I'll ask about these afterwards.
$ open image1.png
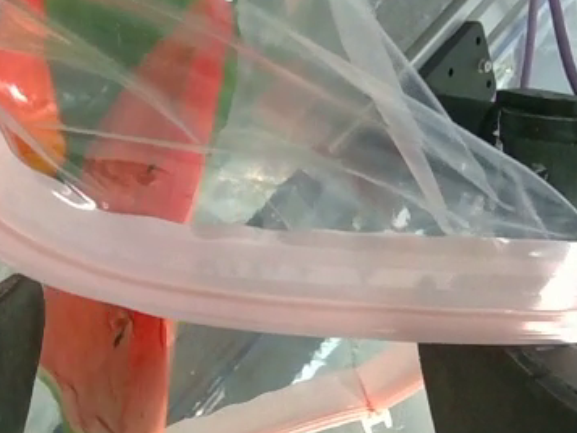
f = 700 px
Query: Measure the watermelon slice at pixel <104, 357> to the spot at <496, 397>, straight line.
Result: 3.1 inches
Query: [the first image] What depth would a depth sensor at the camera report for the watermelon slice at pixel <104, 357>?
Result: 5.7 inches
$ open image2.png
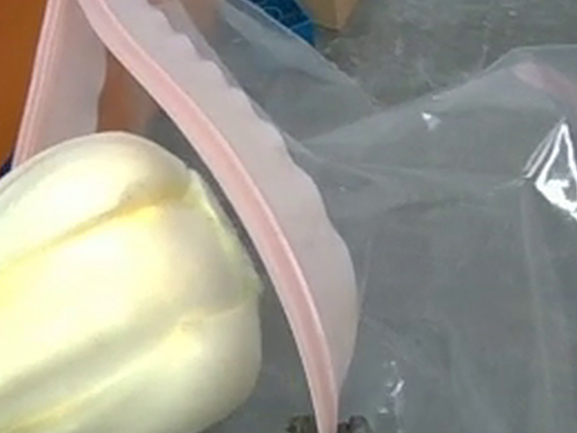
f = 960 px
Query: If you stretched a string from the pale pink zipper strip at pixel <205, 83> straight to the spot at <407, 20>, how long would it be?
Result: 13.9 inches
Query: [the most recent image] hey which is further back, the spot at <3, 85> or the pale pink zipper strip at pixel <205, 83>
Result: The spot at <3, 85>
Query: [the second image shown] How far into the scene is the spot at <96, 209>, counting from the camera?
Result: 6.6 inches
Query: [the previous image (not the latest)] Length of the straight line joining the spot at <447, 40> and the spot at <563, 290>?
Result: 16.7 inches
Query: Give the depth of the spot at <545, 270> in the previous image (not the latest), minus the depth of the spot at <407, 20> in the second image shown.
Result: -14.9 inches
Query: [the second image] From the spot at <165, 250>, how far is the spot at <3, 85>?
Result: 6.9 inches
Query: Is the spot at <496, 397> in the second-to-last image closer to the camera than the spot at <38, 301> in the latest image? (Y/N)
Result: Y
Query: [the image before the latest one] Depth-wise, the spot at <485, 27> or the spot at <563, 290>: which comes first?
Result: The spot at <563, 290>
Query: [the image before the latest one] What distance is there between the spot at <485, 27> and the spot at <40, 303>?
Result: 18.9 inches
